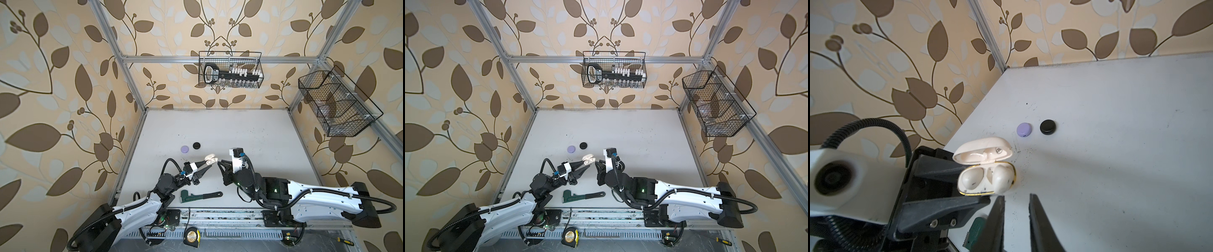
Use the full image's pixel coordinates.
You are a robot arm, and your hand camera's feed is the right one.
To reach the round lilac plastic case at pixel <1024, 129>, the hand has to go right.
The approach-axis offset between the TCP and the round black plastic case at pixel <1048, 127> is 31.4cm.
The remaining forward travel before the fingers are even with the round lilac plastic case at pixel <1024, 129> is 33.9cm.
